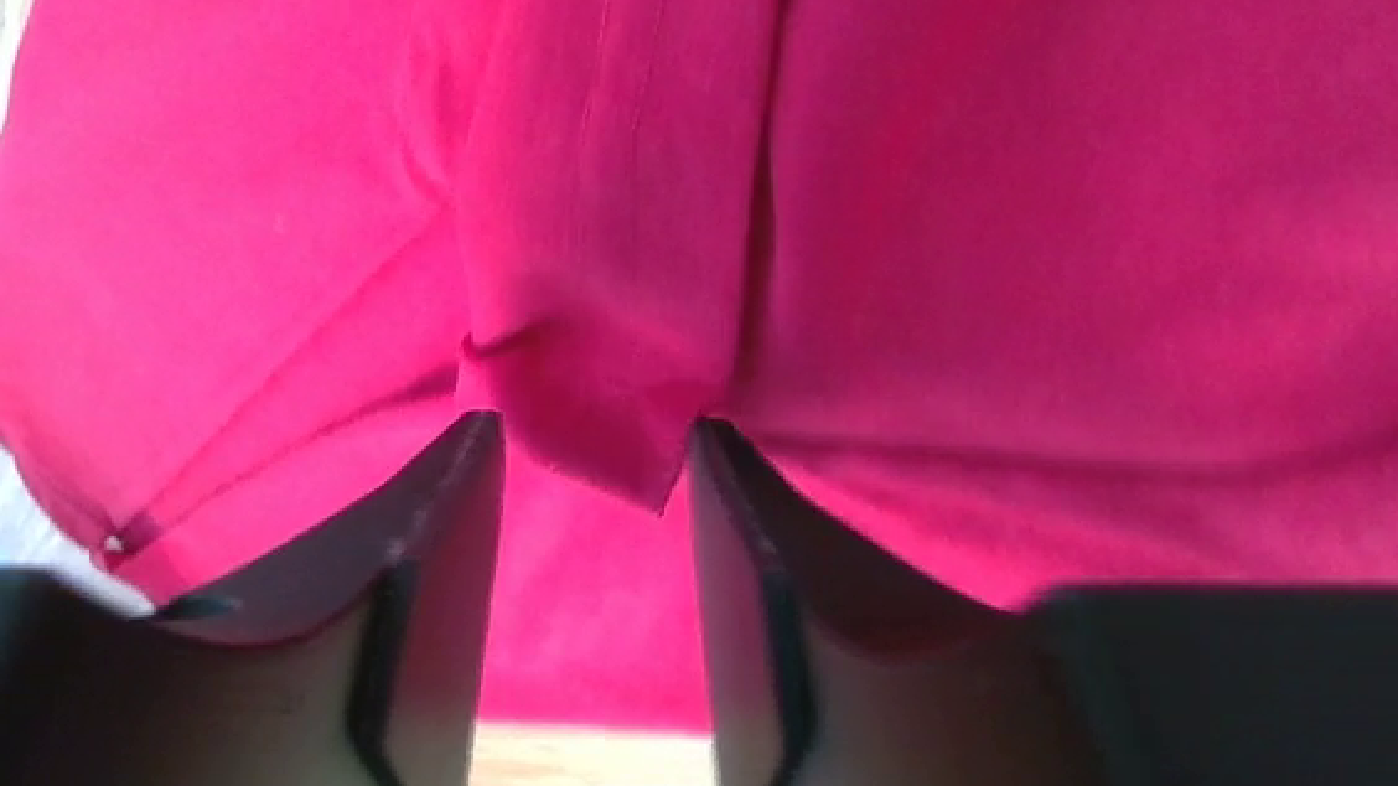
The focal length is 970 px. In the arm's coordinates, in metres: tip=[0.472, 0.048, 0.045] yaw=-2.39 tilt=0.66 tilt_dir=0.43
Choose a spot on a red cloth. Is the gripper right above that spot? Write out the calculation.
Red cloth: pixel (898, 95)
Where the gripper would land: (594, 429)
Offset right in the image ≈ 0.031 m
Offset up in the image ≈ 0.059 m
Image right, in the arm's axes = (cos(yaw), sin(yaw)) = (cos(-2.39), sin(-2.39)) = (-0.731, -0.683)
Image up, in the arm's axes = (-sin(yaw), cos(yaw)) = (0.683, -0.731)
Move = offset right · image right + offset up · image up = 0.031 · (-0.731, -0.683) + 0.059 · (0.683, -0.731) = (0.018, -0.064) m
New position = tip + move = (0.472, 0.048) + (0.018, -0.064) = (0.490, -0.016) m
Distance to move = √(0.018² + (-0.064)²) = 0.066 m
Lined up (within 0.02 m)? 0.066 ≥ 0.02, so no
